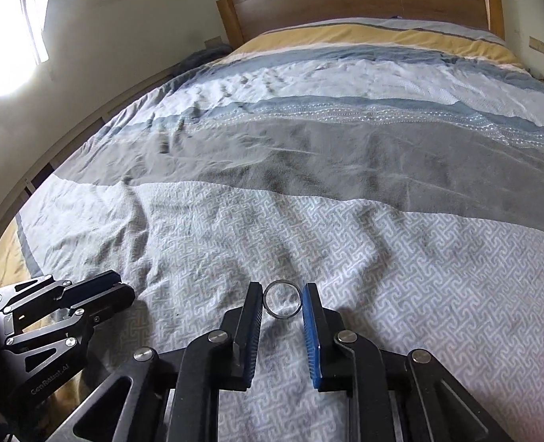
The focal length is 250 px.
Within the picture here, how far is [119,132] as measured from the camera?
0.617 m

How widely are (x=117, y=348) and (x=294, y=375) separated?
12.5 centimetres

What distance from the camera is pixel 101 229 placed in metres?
0.234

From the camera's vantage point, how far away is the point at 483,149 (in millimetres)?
170

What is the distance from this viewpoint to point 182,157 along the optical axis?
30.1 cm

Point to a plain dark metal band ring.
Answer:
[283,299]

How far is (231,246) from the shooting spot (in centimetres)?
17.0

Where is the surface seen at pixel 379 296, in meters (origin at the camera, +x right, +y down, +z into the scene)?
(0.057, 0.040, 0.116)

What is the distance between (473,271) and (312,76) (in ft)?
1.682

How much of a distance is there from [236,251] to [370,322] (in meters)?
0.098

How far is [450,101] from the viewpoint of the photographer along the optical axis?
10.41 inches

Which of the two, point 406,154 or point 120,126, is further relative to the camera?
point 120,126

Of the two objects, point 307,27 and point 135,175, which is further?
point 307,27

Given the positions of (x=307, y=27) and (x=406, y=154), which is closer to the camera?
(x=406, y=154)

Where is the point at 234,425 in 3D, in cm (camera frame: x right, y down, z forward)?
(-2.0, 10.0, 8.9)

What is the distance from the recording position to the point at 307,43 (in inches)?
34.97

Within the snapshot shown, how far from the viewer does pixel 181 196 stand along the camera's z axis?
22.8cm

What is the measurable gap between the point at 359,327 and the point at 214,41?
82.56 inches

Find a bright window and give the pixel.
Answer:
(3, 36)
